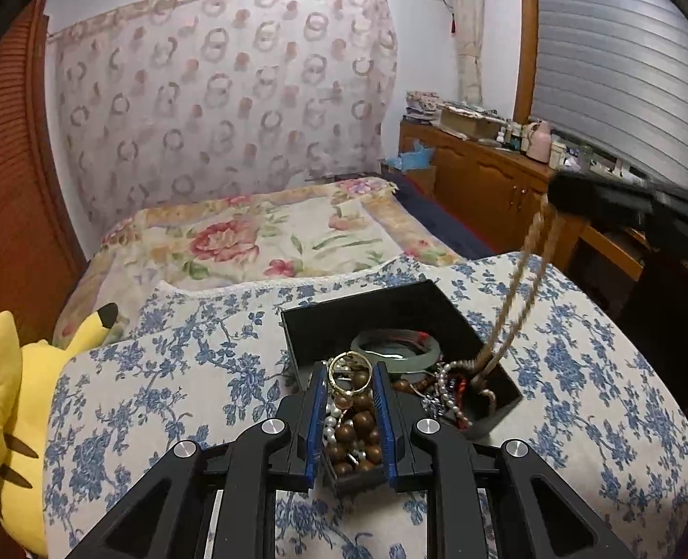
Prompt: Tell me how far into the scene the spot at (218, 223) sits, measured from the camera.
Response: 104.7 cm

Prompt: Nearer to camera: the blue-floral quilt at (588, 379), or the spot at (545, 430)?
Response: The spot at (545, 430)

Prompt: Estimate the camera's range to the spot at (267, 101).
Response: 157.5 cm

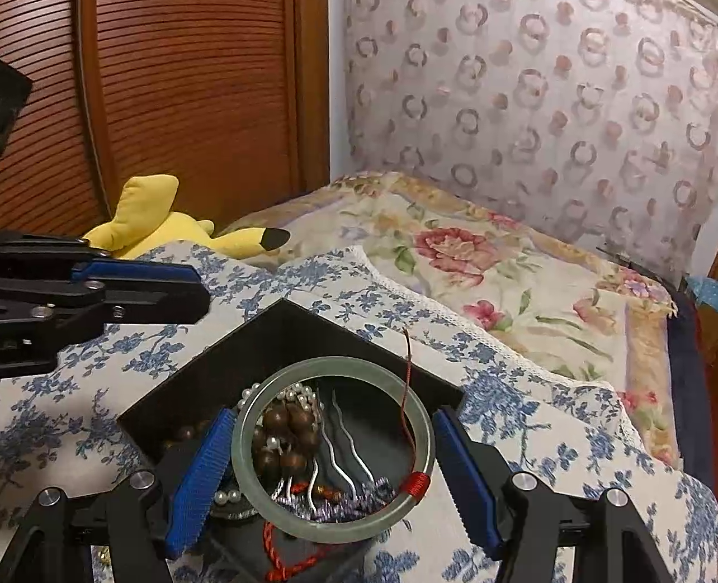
Prompt: Tell me how far into the scene the spot at (530, 230) sits, measured from the camera.
Response: 112.3 cm

Prompt: Nearer to camera: the black jewelry tray at (279, 328), or the wooden wardrobe at (168, 71)?
Response: The black jewelry tray

Prompt: Estimate the camera's range to the spot at (170, 317).
Response: 11.9 cm

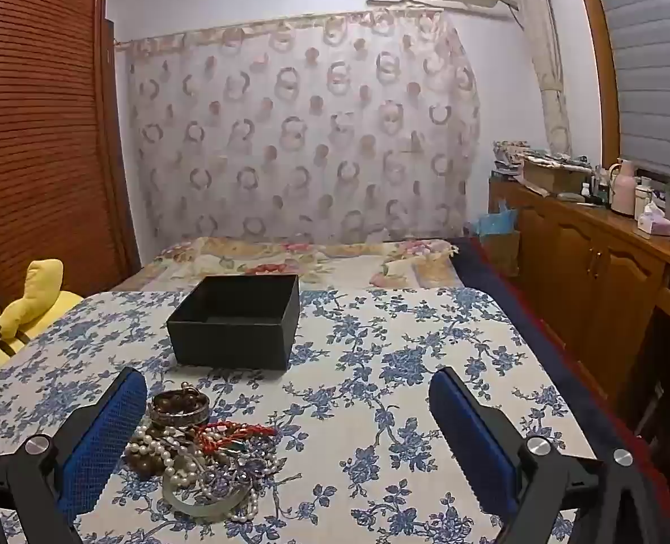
Prompt: Tell me how far into the scene the spot at (200, 202) sits, measured from the camera.
Response: 220.1 cm

Prompt: Nearer to camera: the spot at (249, 181), or the spot at (477, 271)?
Response: The spot at (477, 271)

Prompt: Estimate the camera's range to the spot at (257, 472).
Response: 21.7 cm

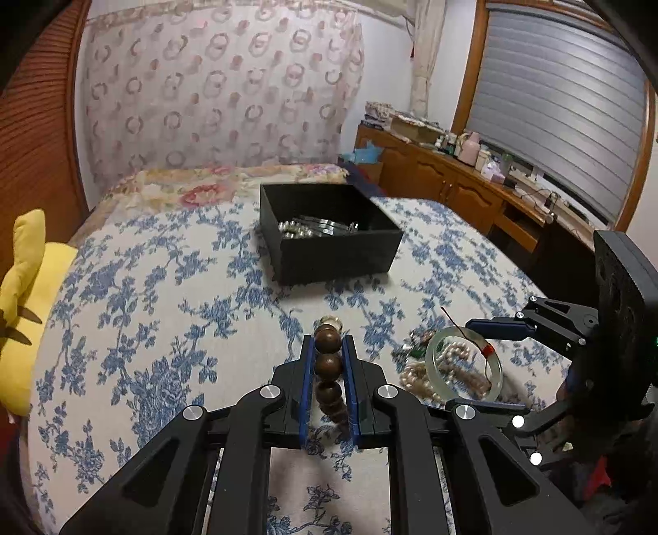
Prompt: Tell me how far into the scene the spot at (204, 361) sits, measured from the camera.
Response: 16.8 cm

Prompt: Nearer to camera: the bed at (165, 288), or the spot at (238, 231)?
Response: The bed at (165, 288)

Prompt: Estimate the camera's range to the spot at (201, 329).
Response: 18.8 cm

